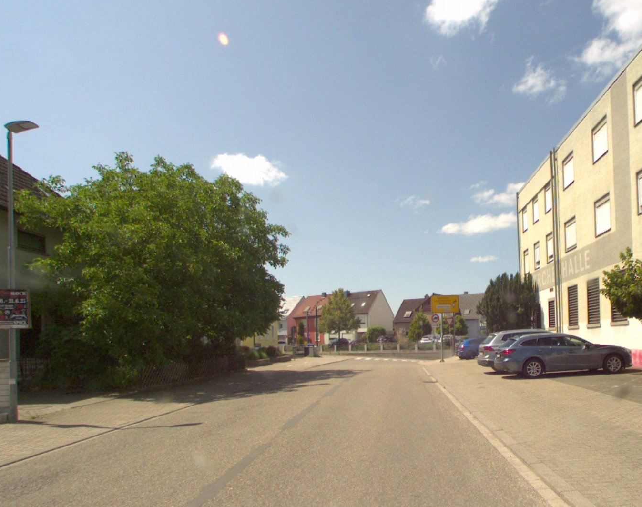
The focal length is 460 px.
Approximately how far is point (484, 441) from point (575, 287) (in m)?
18.5

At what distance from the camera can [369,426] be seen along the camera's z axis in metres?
7.79

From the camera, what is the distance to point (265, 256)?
26290 mm

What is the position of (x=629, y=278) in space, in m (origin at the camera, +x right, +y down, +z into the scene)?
(9.58, 0.62, 12.96)

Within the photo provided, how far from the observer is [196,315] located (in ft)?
66.2

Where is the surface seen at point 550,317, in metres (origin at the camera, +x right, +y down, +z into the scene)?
(13.32, 3.47, 24.70)

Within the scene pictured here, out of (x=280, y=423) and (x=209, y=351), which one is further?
(x=209, y=351)

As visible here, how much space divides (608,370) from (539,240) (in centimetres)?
1495

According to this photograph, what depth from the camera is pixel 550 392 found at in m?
10.3

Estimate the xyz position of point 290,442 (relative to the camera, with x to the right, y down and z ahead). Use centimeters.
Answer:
(-45, 283, 689)

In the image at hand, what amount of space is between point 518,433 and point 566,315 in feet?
61.7

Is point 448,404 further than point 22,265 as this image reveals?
No

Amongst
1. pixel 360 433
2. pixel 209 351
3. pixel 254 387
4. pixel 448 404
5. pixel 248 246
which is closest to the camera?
pixel 360 433

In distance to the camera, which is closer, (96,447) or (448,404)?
(96,447)

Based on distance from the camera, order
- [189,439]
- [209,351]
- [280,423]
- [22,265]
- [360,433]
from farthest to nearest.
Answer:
1. [209,351]
2. [22,265]
3. [280,423]
4. [189,439]
5. [360,433]

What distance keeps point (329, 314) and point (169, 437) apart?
61.3 m

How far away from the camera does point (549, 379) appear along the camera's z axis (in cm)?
1330

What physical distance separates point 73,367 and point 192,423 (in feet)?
30.5

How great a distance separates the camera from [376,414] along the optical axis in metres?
8.86

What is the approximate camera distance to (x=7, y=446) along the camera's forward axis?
866cm

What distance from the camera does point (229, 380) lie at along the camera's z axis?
69.0 feet

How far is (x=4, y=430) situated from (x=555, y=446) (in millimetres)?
10465

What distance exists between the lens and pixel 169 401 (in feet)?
46.6
